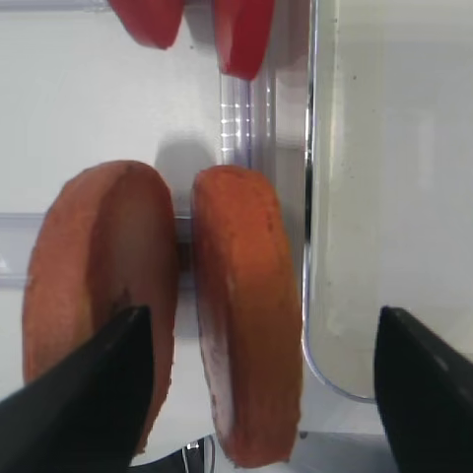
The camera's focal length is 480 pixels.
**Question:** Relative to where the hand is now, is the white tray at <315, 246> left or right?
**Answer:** Right.

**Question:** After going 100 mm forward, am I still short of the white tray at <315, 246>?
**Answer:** Nope.

